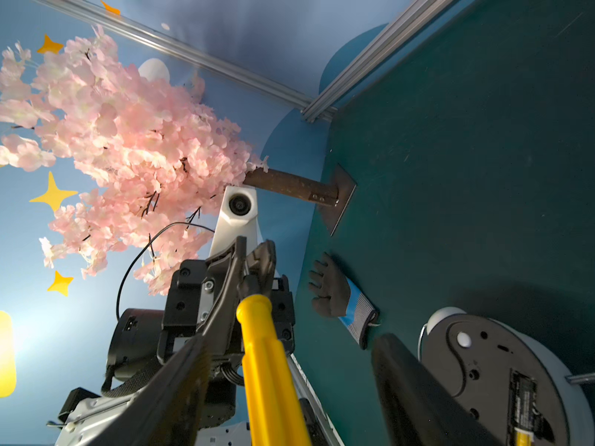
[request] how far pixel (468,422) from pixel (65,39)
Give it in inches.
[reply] 35.8
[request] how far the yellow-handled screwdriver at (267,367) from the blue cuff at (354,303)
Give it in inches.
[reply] 16.5
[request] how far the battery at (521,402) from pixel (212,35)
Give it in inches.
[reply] 31.5
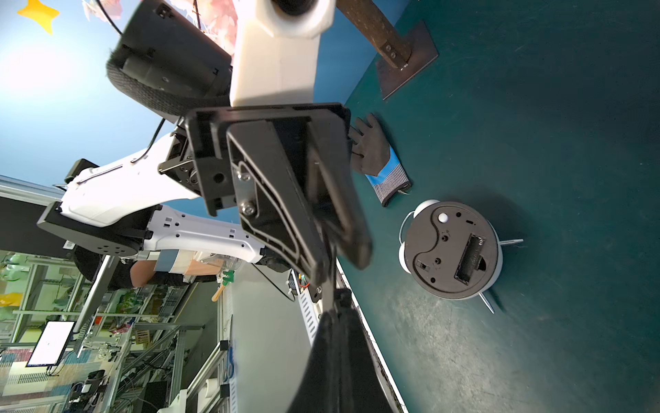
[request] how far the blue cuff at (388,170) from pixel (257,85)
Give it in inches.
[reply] 15.4
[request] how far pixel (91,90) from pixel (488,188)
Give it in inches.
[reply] 32.4
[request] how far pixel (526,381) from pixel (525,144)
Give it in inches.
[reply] 10.6
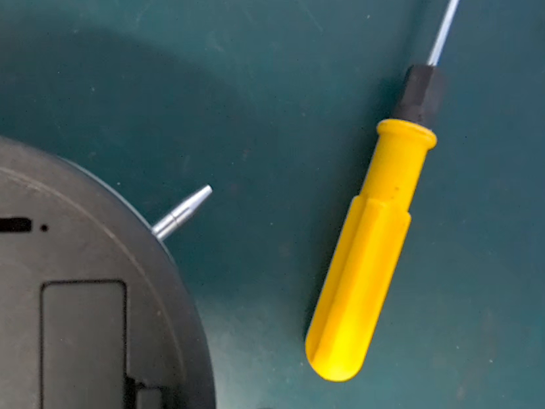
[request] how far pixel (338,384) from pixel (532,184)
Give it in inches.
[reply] 4.0
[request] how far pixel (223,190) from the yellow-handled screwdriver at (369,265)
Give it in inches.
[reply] 2.1
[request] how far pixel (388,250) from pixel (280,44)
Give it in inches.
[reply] 2.9
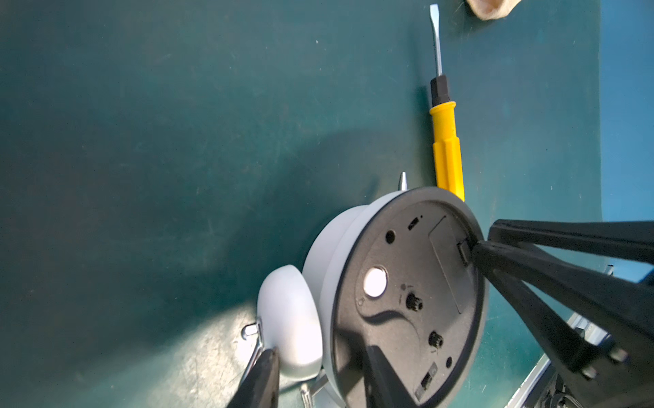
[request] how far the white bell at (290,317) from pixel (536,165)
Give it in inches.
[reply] 13.4
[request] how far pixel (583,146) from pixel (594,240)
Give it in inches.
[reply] 14.6
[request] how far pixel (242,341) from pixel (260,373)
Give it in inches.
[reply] 2.1
